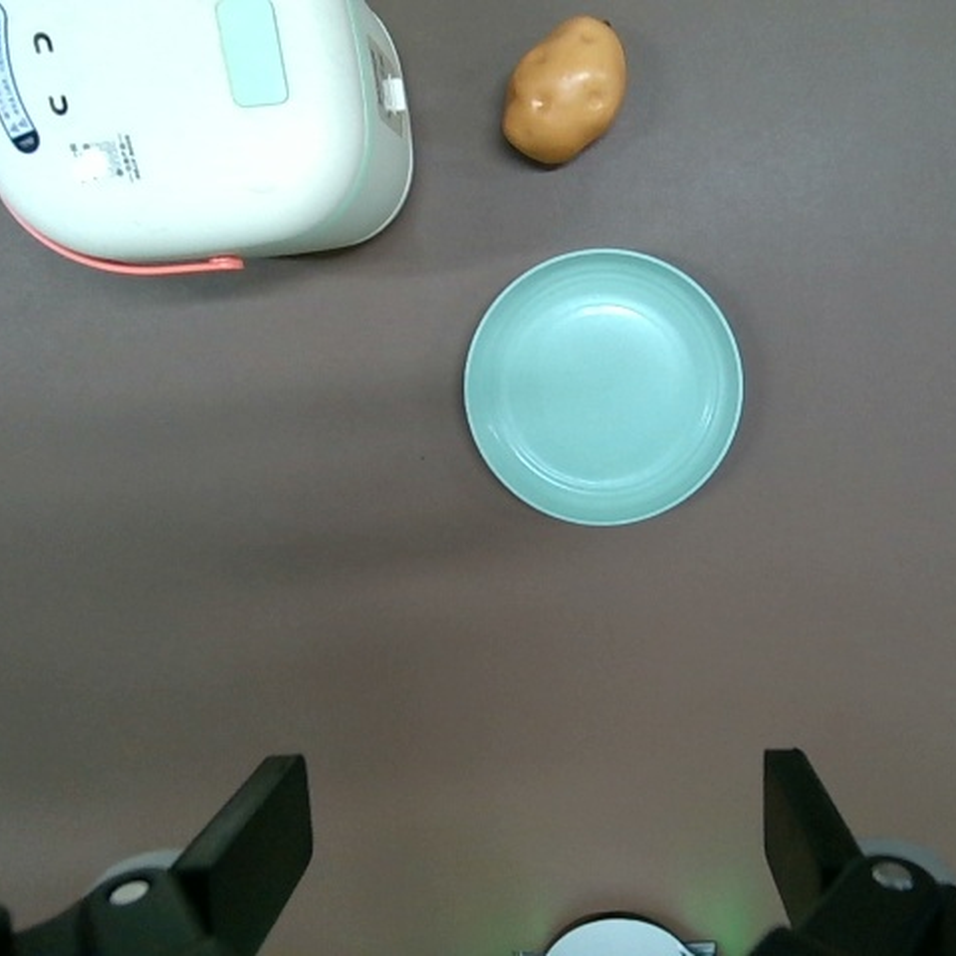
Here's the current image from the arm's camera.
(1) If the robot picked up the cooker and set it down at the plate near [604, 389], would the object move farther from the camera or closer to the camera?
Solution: farther
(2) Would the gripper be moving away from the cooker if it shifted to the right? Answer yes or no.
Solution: yes
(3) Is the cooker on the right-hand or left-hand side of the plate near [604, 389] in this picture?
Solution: left
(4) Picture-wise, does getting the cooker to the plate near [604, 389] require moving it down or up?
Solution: down
